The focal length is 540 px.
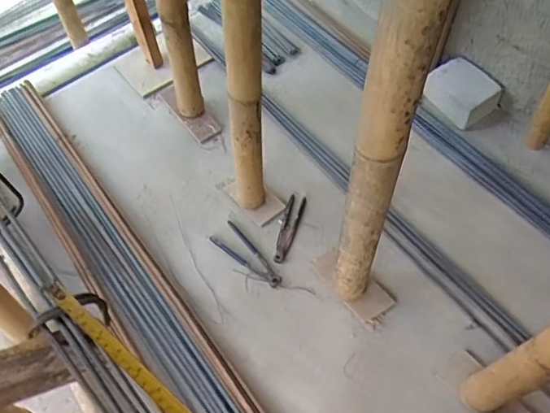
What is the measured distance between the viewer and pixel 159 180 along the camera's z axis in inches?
65.14

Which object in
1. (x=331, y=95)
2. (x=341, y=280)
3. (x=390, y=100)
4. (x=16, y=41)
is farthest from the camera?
(x=16, y=41)

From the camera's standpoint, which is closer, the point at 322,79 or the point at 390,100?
the point at 390,100

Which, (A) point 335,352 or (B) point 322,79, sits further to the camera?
(B) point 322,79

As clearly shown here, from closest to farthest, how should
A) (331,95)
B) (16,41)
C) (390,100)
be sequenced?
(390,100)
(331,95)
(16,41)

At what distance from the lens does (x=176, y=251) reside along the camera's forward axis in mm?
1534

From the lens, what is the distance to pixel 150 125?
5.818ft

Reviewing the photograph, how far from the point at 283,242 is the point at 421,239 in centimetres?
39.1

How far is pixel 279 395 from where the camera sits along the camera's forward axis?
4.354 ft

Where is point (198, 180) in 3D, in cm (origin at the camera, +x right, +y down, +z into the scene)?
(-23.4, -8.1, 165.2)

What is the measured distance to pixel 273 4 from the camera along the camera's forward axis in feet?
6.183

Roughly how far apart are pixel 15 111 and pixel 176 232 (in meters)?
0.746

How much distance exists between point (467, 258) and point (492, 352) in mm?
263

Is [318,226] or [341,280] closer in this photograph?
[341,280]

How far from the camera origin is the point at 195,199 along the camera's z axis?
1.617m

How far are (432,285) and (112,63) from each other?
4.254 ft

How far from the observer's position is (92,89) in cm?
186.7

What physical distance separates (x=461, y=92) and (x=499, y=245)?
0.455 metres

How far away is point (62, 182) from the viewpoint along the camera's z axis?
1.682 meters

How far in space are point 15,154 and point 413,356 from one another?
1.357 metres

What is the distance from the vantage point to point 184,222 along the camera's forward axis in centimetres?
158.5

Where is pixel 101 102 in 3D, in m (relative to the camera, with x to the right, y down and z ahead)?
(-0.600, -0.358, 1.854)

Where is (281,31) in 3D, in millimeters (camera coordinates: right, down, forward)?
(24, -597, 1826)
